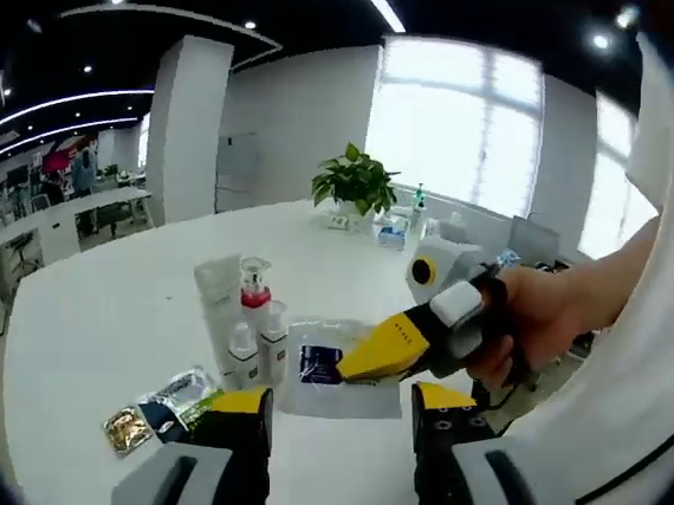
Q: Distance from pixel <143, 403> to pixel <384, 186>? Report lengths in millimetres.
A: approx. 1090 millimetres
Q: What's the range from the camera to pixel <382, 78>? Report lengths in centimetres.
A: approx. 213.3 centimetres
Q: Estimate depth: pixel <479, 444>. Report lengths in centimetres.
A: approx. 4.9 centimetres
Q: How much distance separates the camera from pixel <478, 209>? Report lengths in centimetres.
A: approx. 203.1 centimetres
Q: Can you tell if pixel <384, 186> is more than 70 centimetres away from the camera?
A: yes
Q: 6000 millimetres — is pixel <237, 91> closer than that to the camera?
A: yes
